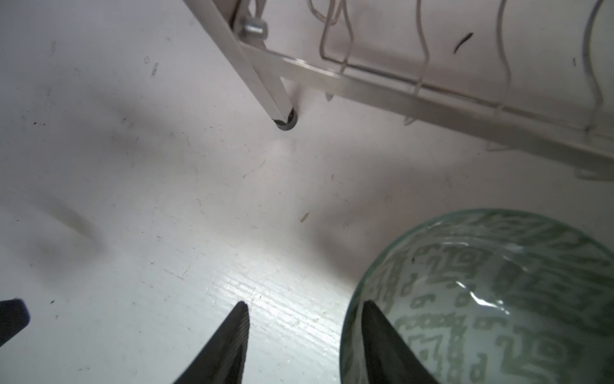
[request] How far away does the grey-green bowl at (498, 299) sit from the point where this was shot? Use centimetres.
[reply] 12.0
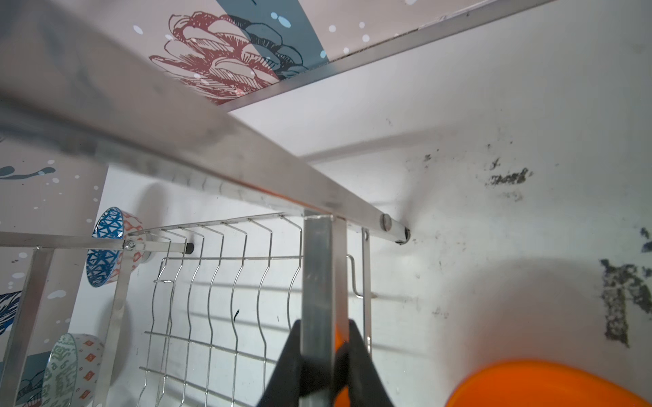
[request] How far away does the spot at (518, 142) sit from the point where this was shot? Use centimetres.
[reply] 18.3
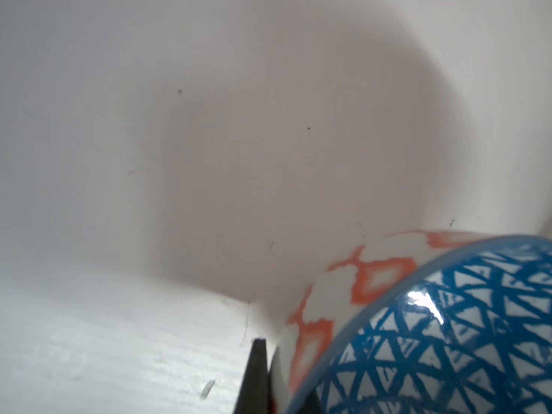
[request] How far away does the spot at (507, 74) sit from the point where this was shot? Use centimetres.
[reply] 14.0
